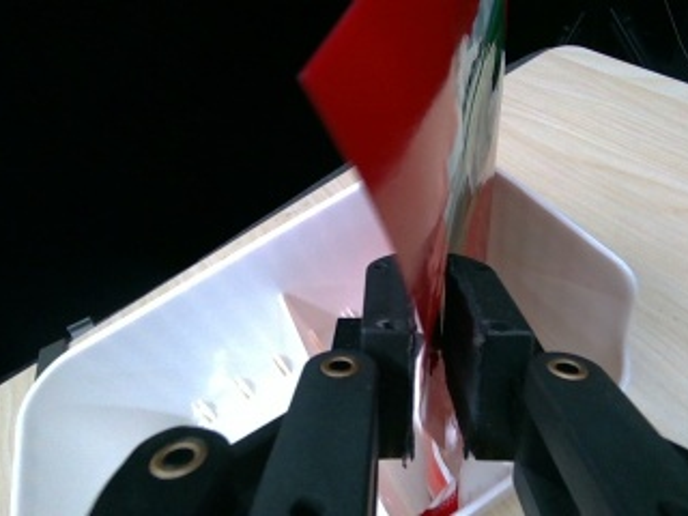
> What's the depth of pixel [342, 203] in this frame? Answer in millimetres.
236 millimetres
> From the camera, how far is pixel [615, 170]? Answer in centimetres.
30.9 centimetres
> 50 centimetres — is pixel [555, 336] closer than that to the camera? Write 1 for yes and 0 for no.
1
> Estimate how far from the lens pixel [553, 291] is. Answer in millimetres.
212 millimetres
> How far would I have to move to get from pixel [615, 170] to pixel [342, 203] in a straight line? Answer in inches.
8.1 inches
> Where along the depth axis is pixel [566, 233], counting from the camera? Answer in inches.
7.2 inches
